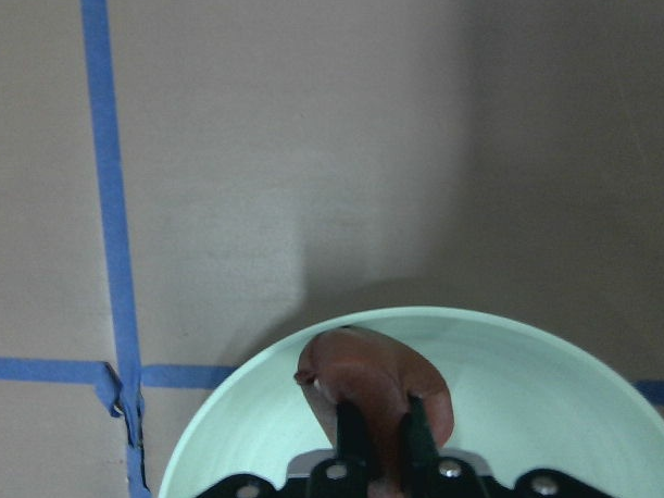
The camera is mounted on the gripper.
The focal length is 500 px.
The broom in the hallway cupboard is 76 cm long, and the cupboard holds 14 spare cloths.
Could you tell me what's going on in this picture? A black gripper is reaching over a smooth reddish-brown object that sits in a pale green dish. The dish rests on a grey surface marked with strips of blue tape.
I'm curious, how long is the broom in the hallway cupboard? The broom is 76 cm long.
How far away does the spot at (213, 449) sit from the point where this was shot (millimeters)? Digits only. 189
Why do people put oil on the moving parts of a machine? Oil reduces friction, so the parts move smoothly and wear out more slowly.
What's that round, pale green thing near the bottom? It looks like a plate or shallow dish.
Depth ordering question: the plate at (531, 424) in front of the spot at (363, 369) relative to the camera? no
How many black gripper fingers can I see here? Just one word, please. Two
